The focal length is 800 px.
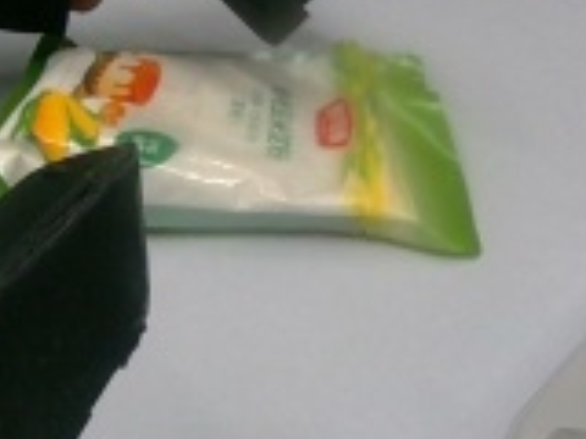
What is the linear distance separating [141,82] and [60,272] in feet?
1.03

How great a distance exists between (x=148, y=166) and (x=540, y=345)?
17.0cm

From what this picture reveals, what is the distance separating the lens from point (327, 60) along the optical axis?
420 millimetres

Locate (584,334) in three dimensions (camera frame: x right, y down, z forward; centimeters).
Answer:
(11.0, 4.4, 29.5)

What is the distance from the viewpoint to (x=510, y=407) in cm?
27.1

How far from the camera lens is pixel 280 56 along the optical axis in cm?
43.0

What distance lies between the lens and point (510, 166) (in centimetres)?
38.5

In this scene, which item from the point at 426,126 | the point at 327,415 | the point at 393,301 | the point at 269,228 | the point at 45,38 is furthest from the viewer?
the point at 45,38

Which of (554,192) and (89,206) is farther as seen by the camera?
(554,192)

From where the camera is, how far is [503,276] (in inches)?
12.67

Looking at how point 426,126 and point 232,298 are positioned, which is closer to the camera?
point 232,298

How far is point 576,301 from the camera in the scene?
0.31 meters

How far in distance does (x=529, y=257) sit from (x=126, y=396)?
168 mm

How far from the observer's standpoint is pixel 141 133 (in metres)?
0.34

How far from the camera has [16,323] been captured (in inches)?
2.83

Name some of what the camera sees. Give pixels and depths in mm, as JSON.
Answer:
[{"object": "pouch", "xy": [239, 144], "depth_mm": 353}]

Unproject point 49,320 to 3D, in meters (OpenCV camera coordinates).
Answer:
(-0.022, 0.009, 0.077)

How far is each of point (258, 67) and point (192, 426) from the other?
204 mm
